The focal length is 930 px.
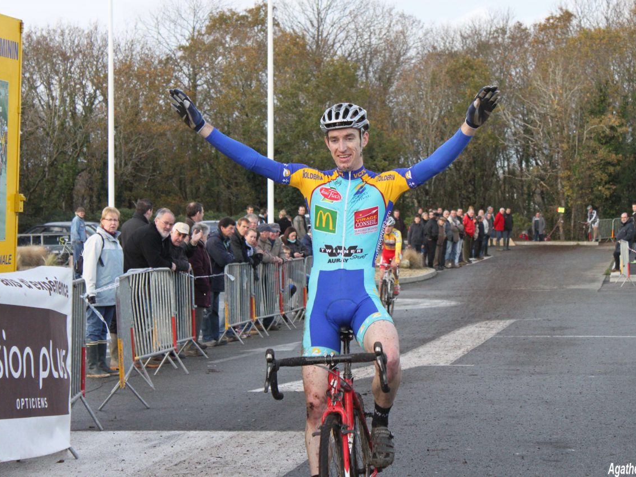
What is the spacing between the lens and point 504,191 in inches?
2566

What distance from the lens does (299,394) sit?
9176mm

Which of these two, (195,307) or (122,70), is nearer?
(195,307)

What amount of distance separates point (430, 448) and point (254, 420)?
72.9 inches

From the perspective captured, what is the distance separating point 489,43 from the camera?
65.2 metres

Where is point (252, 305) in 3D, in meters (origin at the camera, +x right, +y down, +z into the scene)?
(-1.09, 1.12, 15.51)

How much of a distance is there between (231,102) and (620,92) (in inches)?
933

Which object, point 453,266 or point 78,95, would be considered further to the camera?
point 78,95

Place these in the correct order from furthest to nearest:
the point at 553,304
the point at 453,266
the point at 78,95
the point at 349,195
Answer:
the point at 78,95 → the point at 453,266 → the point at 553,304 → the point at 349,195

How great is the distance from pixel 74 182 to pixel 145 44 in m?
10.4

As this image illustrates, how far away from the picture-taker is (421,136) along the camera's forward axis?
58909 mm

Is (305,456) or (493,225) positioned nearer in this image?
(305,456)

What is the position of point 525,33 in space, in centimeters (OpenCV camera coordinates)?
(1431, -1414, 6398)

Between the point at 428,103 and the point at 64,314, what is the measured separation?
2109 inches

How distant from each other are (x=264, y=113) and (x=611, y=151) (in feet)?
66.7

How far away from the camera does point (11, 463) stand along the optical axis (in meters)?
6.62

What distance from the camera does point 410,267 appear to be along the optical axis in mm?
30802

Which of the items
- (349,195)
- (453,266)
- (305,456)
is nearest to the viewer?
(349,195)

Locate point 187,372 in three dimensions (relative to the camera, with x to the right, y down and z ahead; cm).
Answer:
(-157, 160, 1116)

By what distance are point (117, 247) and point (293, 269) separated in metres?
7.14

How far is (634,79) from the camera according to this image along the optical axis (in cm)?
5669

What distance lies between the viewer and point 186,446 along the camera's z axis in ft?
22.7

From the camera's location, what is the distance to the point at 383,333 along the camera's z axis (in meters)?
4.83
